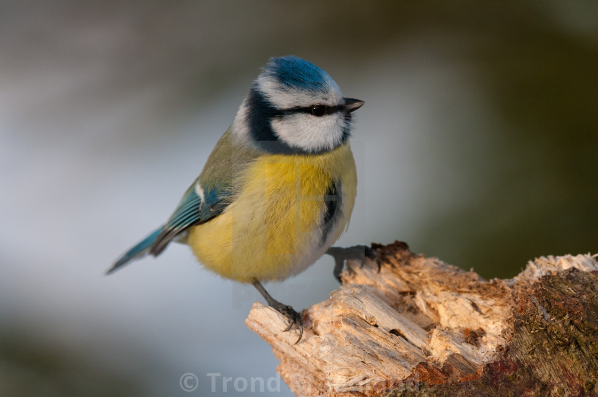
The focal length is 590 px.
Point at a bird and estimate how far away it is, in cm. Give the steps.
Position in the image: (272, 184)
Edge pixels: (219, 273), (329, 74)
Size in pixels = sqrt((329 - 219)^2 + (273 - 74)^2) = 227 px
Physical size ≈ 6.6 cm
Distance = focal length * physical size / size in pixels = 590 * 6.6 / 227 = 17.2 cm
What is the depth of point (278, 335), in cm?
16.0
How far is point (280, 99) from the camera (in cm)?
17.2
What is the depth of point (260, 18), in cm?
23.4
